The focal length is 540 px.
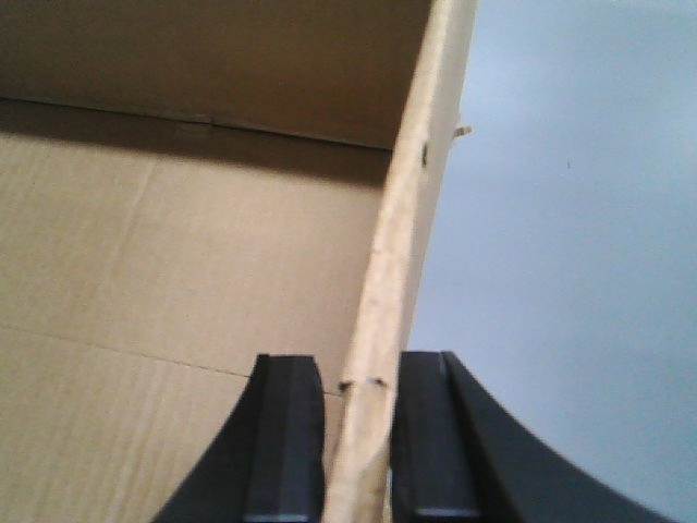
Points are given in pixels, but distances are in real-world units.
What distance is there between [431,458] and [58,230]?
0.320 meters

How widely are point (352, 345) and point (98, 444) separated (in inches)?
9.26

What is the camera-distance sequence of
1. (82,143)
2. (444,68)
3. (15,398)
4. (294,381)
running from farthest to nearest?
(82,143), (15,398), (444,68), (294,381)

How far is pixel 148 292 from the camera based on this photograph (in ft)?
1.007

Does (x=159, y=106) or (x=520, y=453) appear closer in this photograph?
(x=520, y=453)

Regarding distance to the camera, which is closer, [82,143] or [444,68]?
[444,68]

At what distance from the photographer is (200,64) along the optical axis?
11.55 inches

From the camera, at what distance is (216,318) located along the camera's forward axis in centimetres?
29.9

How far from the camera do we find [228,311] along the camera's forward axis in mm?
300

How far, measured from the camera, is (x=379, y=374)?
9.3 centimetres

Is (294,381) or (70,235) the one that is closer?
(294,381)

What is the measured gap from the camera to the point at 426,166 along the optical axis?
12.0 cm

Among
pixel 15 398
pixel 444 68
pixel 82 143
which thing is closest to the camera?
pixel 444 68

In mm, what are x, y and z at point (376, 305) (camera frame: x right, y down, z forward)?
(5, 12, 102)

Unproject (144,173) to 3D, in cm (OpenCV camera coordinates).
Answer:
(-12.8, -4.4, 34.1)

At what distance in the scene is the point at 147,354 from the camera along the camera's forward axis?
0.966 feet

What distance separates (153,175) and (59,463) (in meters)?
0.168

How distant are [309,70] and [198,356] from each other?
163mm

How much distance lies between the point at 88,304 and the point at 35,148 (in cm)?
12.0

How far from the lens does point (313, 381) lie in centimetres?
10.0

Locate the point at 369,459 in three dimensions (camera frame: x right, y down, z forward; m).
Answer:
(0.003, 0.034, 0.086)

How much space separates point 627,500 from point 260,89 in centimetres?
27.7

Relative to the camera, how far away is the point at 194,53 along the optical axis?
0.939ft
